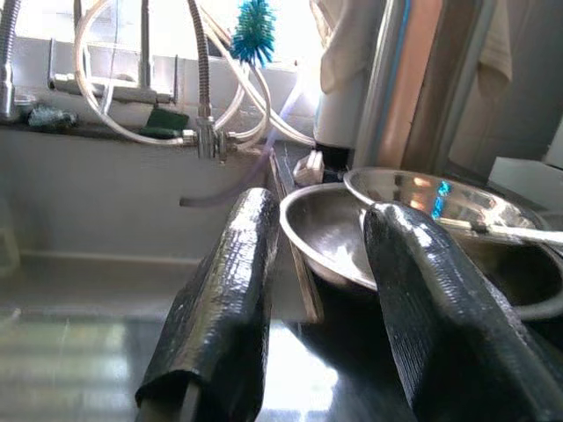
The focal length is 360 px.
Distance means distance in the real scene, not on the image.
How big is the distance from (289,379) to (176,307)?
0.366ft

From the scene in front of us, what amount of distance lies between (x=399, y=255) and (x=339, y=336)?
4.80 inches

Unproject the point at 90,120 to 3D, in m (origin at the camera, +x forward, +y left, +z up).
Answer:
(0.568, 0.311, 0.135)

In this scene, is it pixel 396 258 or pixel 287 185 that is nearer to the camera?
pixel 396 258

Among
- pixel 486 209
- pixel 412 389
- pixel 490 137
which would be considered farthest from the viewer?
pixel 490 137

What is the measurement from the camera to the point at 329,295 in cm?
21.0

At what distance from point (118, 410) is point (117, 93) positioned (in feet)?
1.67

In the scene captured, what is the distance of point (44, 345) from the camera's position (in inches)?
6.19

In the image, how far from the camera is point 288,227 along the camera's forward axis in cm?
23.2

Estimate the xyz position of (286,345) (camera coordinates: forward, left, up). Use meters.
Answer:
(0.172, -0.002, -0.069)

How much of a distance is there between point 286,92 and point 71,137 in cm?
34.6

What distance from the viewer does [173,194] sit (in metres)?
0.59

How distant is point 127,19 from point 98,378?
1.773ft

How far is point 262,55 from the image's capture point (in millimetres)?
447

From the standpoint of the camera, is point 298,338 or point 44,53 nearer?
point 298,338

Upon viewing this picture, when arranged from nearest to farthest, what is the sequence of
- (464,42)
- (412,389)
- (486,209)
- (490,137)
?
(412,389), (486,209), (464,42), (490,137)

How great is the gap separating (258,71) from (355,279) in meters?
0.37

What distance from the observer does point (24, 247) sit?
592 millimetres

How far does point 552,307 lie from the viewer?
183 mm

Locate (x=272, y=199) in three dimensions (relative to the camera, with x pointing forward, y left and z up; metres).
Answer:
(0.094, 0.003, 0.001)

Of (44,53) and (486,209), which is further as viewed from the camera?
(44,53)

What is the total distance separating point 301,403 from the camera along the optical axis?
14.4 centimetres

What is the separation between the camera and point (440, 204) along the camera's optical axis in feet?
0.98
